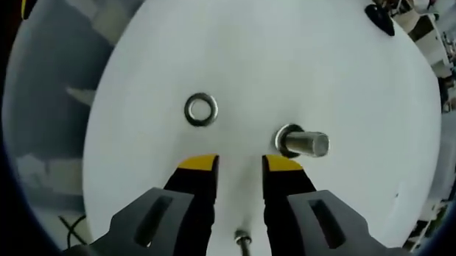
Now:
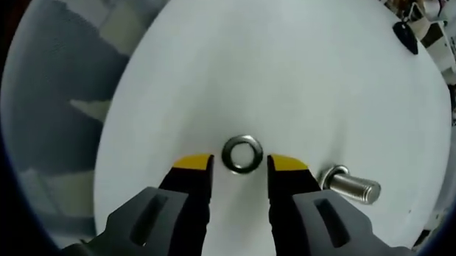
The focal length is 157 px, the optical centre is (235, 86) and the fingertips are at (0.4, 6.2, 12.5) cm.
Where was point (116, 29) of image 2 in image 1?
[106, 21]
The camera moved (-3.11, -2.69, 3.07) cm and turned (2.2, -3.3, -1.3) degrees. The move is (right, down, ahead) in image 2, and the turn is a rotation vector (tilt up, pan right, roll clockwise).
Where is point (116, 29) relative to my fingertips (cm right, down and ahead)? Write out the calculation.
Same point in image 1: (106, 21)
Lens distortion: too large to triangulate
Estimated depth ≈ 16.2 cm
Right of the camera ≈ -16.6 cm
Down from the camera ≈ -8.1 cm
Offset = (right, down, depth) − fingertips = (-16.6, -8.1, 16.2) − (0.4, 6.2, 12.5) = (-17.0, -14.3, 3.7) cm
Would the fingertips close on that exact spot? no
